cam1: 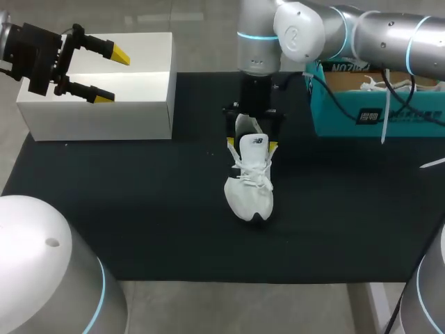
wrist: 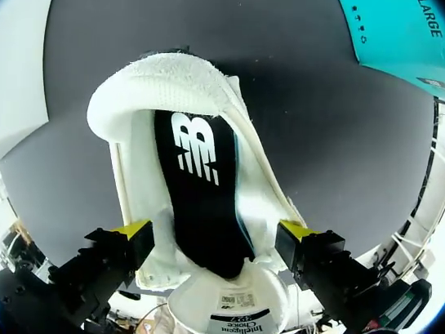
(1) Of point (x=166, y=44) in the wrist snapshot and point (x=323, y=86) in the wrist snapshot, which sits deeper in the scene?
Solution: point (x=323, y=86) in the wrist snapshot
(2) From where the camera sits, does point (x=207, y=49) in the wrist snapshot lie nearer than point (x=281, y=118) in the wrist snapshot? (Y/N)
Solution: Y
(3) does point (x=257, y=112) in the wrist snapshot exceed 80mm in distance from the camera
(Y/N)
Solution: Y
